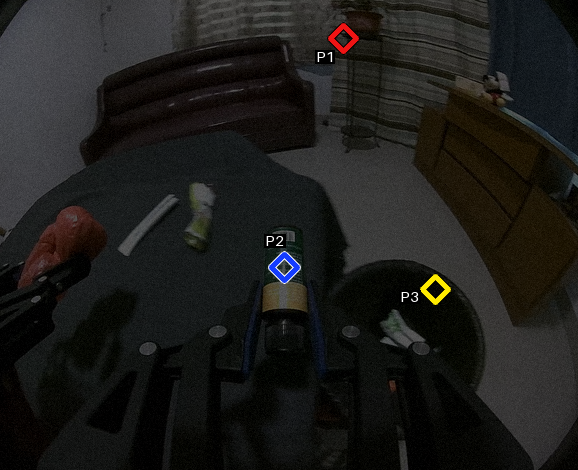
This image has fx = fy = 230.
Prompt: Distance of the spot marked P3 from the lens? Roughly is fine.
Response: 1 foot.

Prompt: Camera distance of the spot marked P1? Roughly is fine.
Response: Roughly 5 feet.

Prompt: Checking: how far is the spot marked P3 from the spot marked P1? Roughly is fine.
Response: The distance is about 7 feet.

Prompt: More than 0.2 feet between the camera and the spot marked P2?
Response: yes

